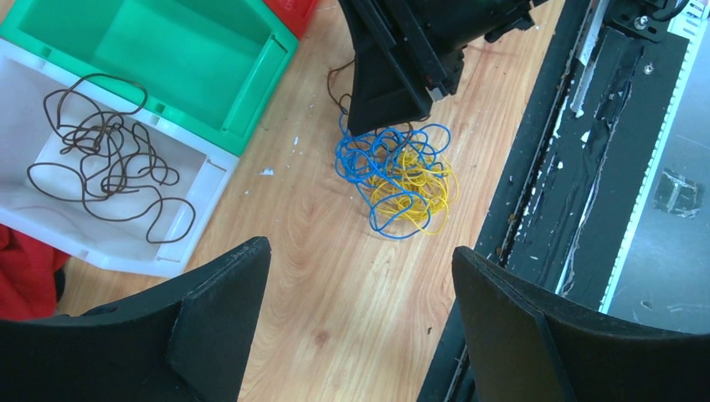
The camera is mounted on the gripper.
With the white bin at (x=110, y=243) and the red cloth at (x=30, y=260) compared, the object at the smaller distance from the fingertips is the white bin.
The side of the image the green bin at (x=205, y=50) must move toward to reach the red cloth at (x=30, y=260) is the left.
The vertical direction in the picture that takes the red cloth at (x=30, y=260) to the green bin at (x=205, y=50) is up.
